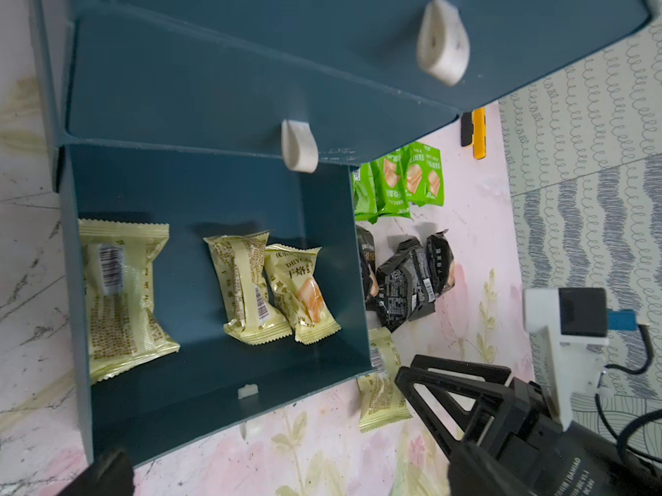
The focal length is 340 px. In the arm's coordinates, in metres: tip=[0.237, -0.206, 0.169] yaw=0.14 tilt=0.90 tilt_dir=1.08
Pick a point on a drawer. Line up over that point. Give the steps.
Drawer: pixel (147, 410)
Spot straight below the gripper: (151, 403)
Offset right in the image ~ -0.003 m
Offset up in the image ~ -0.004 m
Image right, in the arm's axes = (cos(yaw), sin(yaw)) = (cos(0.14), sin(0.14)) = (0.990, 0.140)
Image up, in the arm's axes = (-sin(yaw), cos(yaw)) = (-0.140, 0.990)
Move = offset right * image right + offset up * image up = -0.003 * (0.990, 0.140) + (-0.004) * (-0.140, 0.990) = (-0.002, -0.004) m
Goal = tip + move = (0.237, -0.206) + (-0.002, -0.004) = (0.235, -0.210) m
Distance to move = sqrt((-0.002)**2 + (-0.004)**2) = 0.004 m
Already lined up (within 0.02 m)? 0.004 < 0.02, so yes
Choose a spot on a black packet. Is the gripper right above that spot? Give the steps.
Black packet: pixel (440, 256)
Spot straight below the gripper: (151, 403)
Offset right in the image ~ 0.312 m
Offset up in the image ~ 0.136 m
Image right, in the arm's axes = (cos(yaw), sin(yaw)) = (cos(0.14), sin(0.14)) = (0.990, 0.140)
Image up, in the arm's axes = (-sin(yaw), cos(yaw)) = (-0.140, 0.990)
Move = offset right * image right + offset up * image up = 0.312 * (0.990, 0.140) + 0.136 * (-0.140, 0.990) = (0.290, 0.178) m
Goal = tip + move = (0.237, -0.206) + (0.290, 0.178) = (0.527, -0.028) m
Distance to move = sqrt(0.290**2 + 0.178**2) = 0.340 m
Lined up (within 0.02 m)? 0.340 >= 0.02, so no
